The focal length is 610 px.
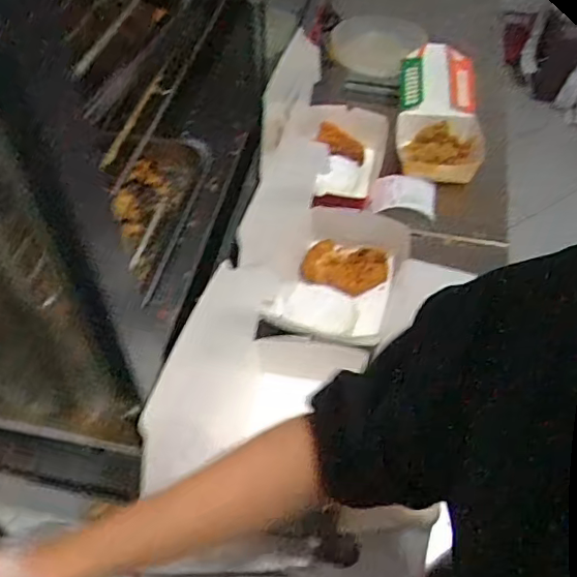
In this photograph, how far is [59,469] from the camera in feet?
1.945

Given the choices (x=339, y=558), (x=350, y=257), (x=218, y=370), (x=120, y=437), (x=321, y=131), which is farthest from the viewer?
(x=321, y=131)

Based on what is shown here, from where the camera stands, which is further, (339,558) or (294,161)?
(294,161)

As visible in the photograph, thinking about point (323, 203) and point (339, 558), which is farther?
point (323, 203)

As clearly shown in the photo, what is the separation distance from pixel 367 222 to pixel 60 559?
51.8cm

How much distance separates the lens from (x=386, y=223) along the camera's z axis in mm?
772

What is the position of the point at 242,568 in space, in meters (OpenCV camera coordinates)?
(-0.041, 0.252, 0.551)

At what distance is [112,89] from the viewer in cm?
57.7

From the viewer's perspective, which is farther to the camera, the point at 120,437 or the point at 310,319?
the point at 310,319

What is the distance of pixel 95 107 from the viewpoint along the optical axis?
596 mm

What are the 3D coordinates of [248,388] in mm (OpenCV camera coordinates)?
(-43, 107, 655)

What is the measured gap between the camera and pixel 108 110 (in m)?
0.603

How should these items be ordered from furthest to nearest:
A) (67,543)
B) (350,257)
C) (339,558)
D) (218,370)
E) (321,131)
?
(321,131) > (350,257) > (218,370) > (339,558) > (67,543)

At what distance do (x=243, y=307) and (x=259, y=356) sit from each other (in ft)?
0.180

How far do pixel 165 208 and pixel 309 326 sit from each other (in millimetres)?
201

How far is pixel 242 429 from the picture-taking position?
0.660 metres

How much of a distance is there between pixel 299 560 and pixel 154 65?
18.65 inches

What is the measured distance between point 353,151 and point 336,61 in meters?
0.179

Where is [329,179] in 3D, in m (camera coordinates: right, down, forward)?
(0.051, -0.135, 0.755)

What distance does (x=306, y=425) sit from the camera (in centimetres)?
45.3

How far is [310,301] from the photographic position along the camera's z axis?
0.669 meters

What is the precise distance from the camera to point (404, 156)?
874 mm

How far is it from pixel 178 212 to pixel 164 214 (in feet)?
0.047
